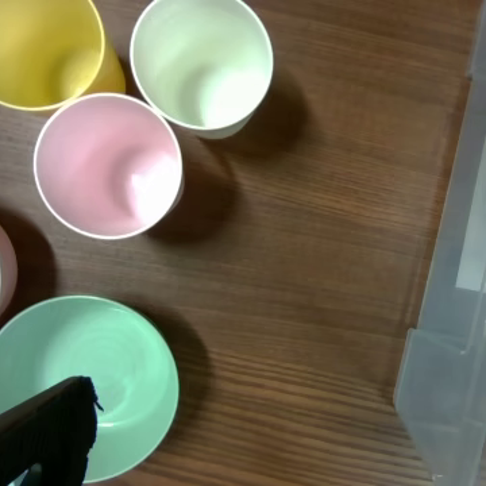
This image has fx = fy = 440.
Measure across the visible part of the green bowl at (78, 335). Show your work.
True span ≈ 12.1 cm
Edges: (0, 331), (167, 430)
Apparent span = sqrt((167 - 0)^2 + (430 - 331)^2) = 194 px
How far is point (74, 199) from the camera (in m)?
0.260
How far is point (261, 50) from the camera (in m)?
0.248
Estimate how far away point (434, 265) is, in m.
0.345
